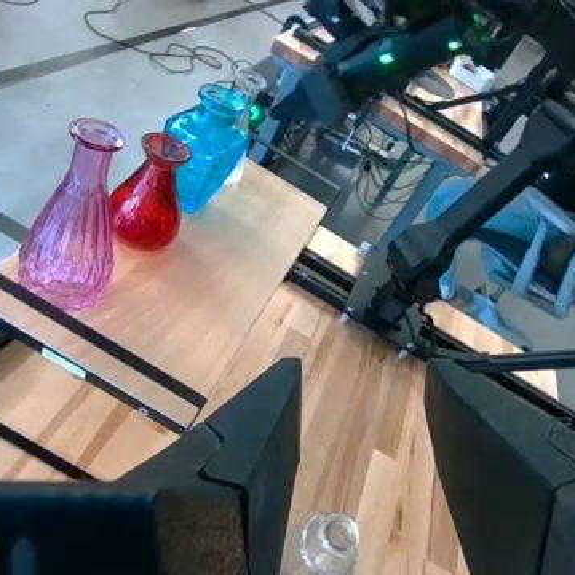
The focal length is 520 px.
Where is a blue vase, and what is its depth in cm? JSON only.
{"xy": [205, 126], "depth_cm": 50.5}
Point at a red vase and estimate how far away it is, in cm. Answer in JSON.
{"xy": [146, 200], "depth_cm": 46.8}
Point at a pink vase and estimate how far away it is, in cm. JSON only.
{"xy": [67, 257], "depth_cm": 38.8}
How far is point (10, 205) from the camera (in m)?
1.79
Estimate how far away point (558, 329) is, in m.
2.91
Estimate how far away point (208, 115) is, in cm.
50.0
